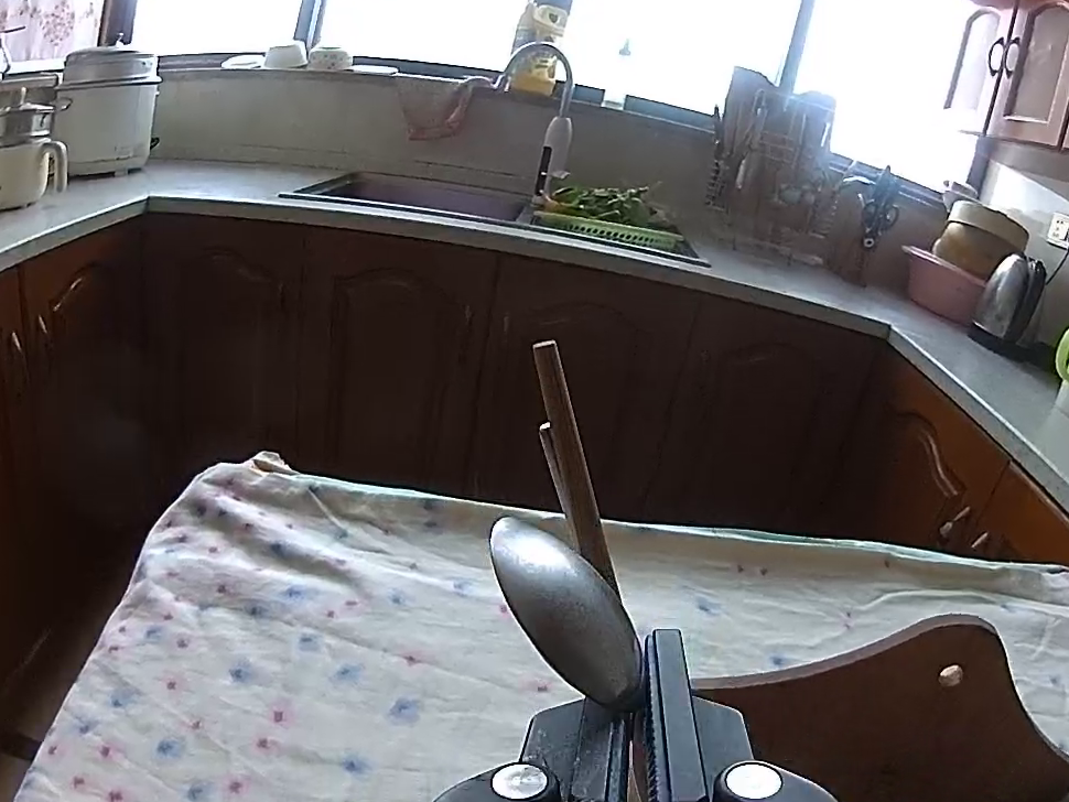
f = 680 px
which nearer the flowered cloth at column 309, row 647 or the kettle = flowered cloth
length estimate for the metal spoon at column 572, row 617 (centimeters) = 3
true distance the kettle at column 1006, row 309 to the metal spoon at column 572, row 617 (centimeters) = 145
